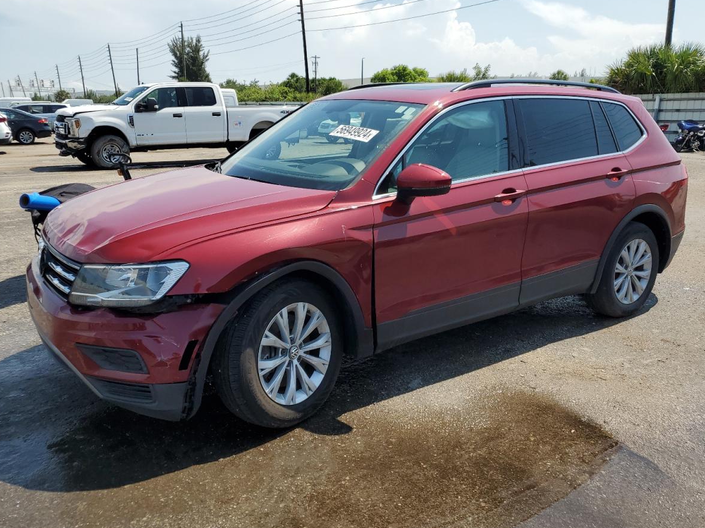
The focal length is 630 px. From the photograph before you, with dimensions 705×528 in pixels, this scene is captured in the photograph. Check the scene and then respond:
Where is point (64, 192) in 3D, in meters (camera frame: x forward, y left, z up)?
(5.30, 2.42, 0.61)

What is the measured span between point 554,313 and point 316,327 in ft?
9.09

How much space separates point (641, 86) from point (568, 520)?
2603 centimetres

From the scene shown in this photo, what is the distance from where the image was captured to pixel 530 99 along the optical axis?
14.3ft

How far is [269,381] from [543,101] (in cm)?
279

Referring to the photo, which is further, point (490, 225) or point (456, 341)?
point (456, 341)

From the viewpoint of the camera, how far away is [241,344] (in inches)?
118

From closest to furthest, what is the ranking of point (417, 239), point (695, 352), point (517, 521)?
point (517, 521) → point (417, 239) → point (695, 352)

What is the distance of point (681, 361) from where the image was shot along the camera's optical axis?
434 centimetres

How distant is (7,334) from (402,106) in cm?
324

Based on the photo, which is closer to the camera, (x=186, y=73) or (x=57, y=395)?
(x=57, y=395)

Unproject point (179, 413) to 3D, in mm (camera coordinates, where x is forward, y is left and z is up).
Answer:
(2939, 810, -697)

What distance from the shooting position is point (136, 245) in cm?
290

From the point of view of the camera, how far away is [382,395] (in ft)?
12.4

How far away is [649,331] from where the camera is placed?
4902 millimetres

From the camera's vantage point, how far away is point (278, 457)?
3084 millimetres

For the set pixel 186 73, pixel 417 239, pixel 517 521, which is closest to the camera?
pixel 517 521

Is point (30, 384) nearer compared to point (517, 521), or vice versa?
point (517, 521)

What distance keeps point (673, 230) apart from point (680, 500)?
9.80 ft

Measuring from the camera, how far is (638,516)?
2.70m

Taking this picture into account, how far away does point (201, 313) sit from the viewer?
2874 millimetres

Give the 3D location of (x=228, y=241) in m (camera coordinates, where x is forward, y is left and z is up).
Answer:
(2.98, 0.58, 0.11)

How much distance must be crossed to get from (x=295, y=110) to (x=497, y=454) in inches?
117
